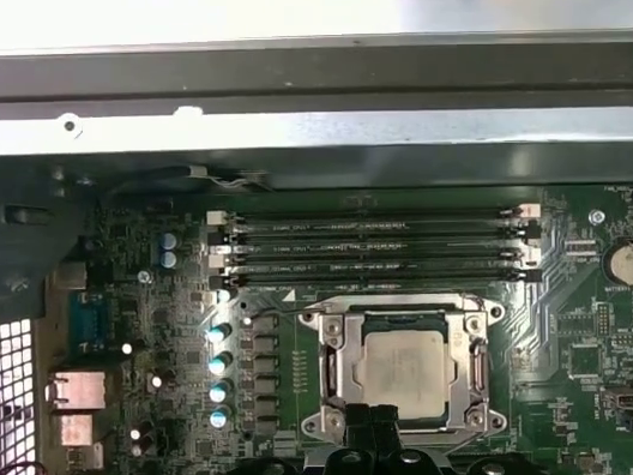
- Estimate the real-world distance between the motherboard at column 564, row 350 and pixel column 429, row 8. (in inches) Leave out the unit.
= 7.5
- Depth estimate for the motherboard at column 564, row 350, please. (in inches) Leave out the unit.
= 9.1
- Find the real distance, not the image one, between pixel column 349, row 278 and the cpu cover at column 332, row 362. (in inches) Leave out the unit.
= 1.7
